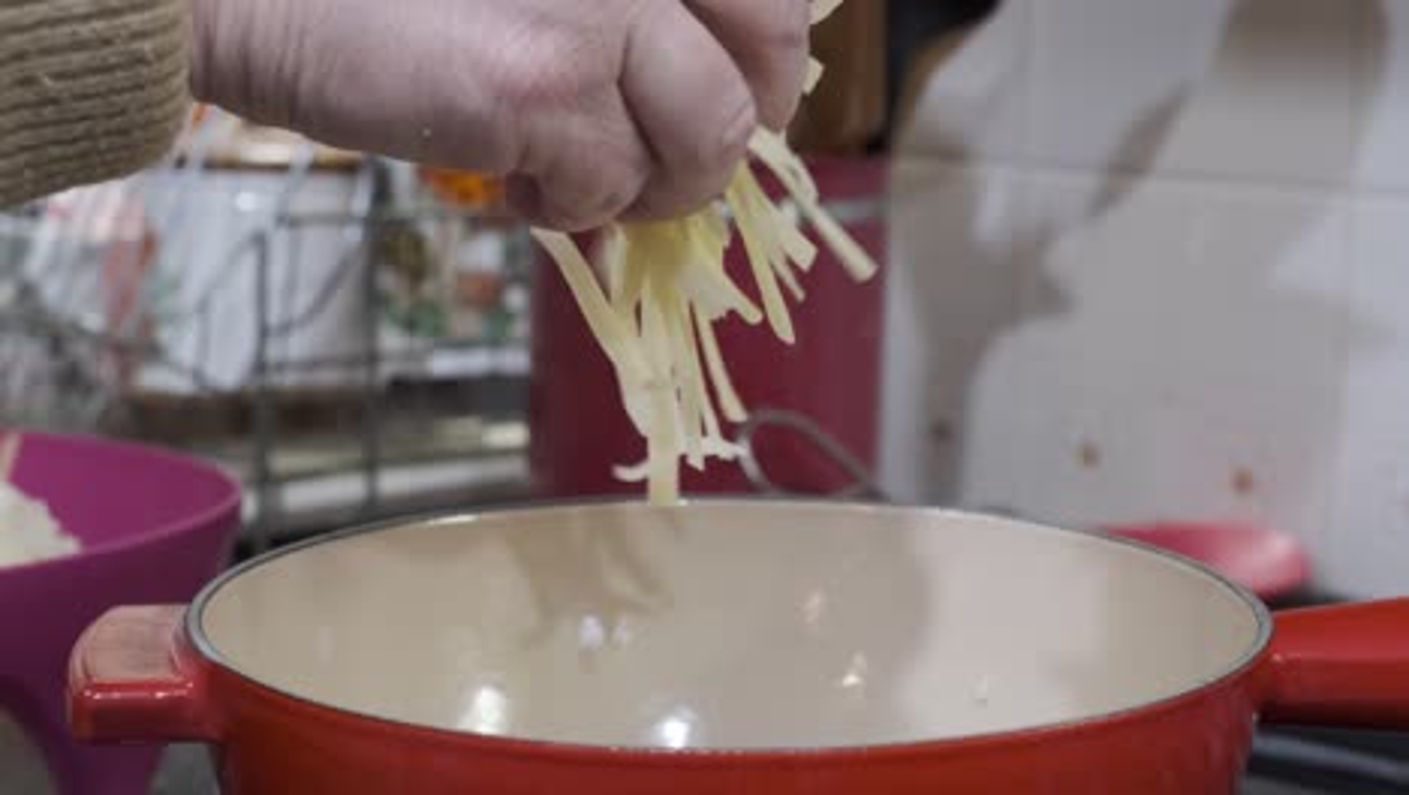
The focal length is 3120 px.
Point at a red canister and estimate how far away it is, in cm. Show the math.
Pixel: (751, 359)
Opposite edges: (531, 450), (883, 302)
Span in pixels = √((883 − 531)² + (450 − 302)²) = 382 px
Physical span ≈ 13.4 cm
Distance from the camera = focal length × physical span / span in pixels = 3120 × 13.4 / 382 = 109.4 cm
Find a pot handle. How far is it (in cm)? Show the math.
Pixel: (136, 682)
Opposite edges: (88, 630), (194, 739)
Span in pixels = √((194 − 88)² + (739 − 630)²) = 152 px
Physical span ≈ 3.1 cm
Distance from the camera = focal length × physical span / span in pixels = 3120 × 3.1 / 152 = 63.6 cm
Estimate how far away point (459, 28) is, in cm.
63.4
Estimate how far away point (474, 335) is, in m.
1.276
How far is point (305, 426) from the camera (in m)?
1.300
